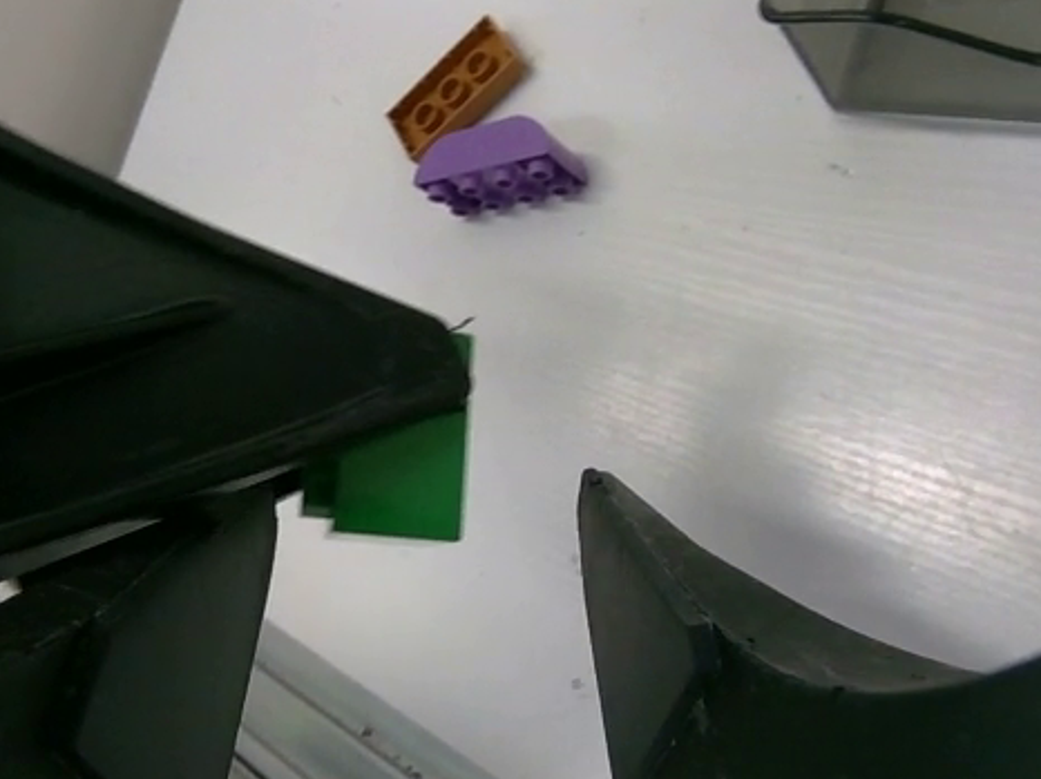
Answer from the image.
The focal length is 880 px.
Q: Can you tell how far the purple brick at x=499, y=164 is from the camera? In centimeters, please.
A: 33 centimeters
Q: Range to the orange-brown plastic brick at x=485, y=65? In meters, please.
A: 0.37 meters
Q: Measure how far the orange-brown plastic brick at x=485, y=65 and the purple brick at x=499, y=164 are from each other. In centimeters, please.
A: 7 centimeters
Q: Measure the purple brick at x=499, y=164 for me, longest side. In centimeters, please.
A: 6 centimeters
